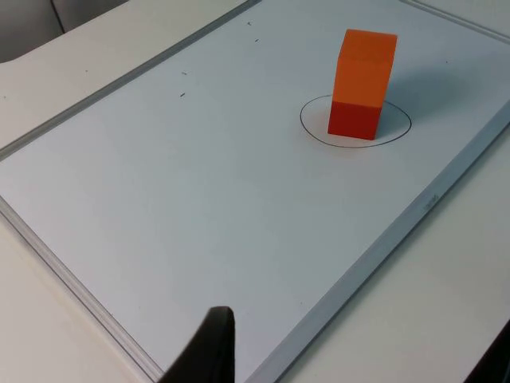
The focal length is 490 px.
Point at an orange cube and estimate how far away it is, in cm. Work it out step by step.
Location: (366, 67)
Edge pixels: (351, 137), (370, 32)
Apparent size = √((370 - 351)² + (137 - 32)²) = 107 px
Actual size ≈ 10.8 cm
Distance = focal length × actual size / apparent size = 490 × 10.8 / 107 = 49.5 cm
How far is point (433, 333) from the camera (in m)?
0.396
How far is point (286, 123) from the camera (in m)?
0.551
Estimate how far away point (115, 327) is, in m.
0.410
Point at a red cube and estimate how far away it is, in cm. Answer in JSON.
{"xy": [355, 120], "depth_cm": 50.7}
